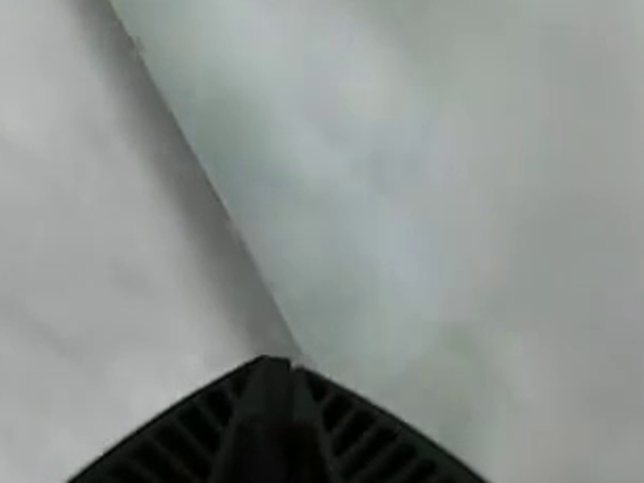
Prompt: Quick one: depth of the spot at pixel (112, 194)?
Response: The camera sees the spot at pixel (112, 194) at a depth of 6.2 in.

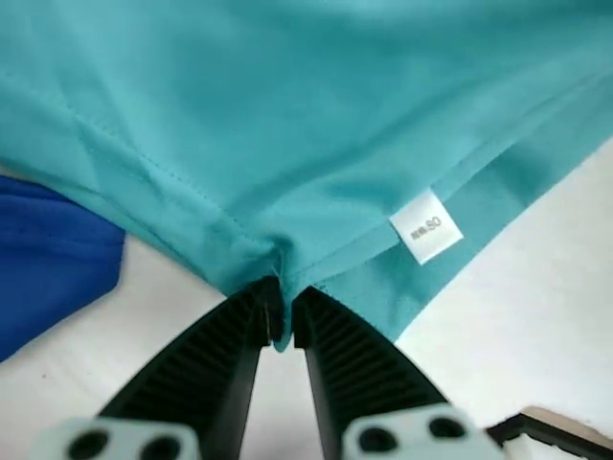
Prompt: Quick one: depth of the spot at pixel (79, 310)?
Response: The camera sees the spot at pixel (79, 310) at a depth of 6.1 in.

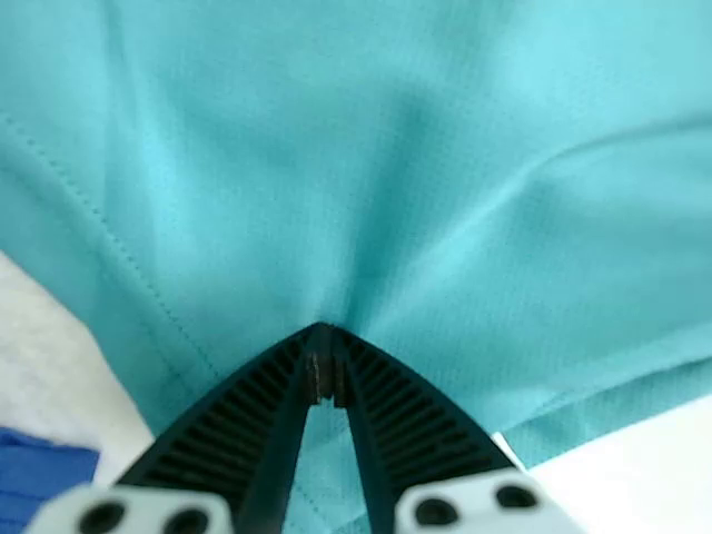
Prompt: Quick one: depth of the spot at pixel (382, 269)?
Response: The camera sees the spot at pixel (382, 269) at a depth of 4.7 in.

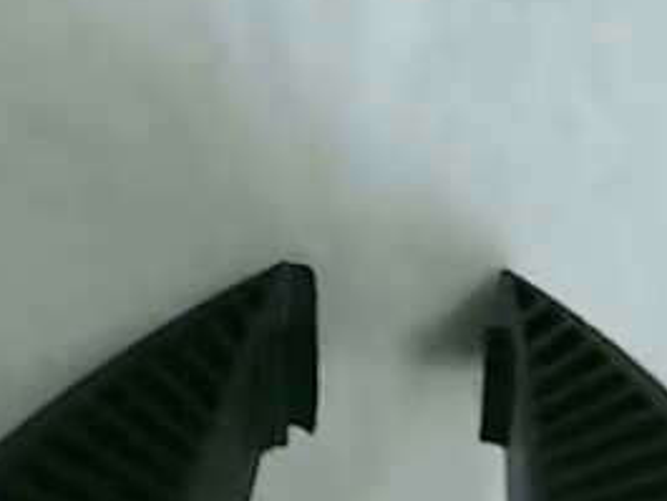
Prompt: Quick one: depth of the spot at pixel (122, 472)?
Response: The camera sees the spot at pixel (122, 472) at a depth of 3.8 in.

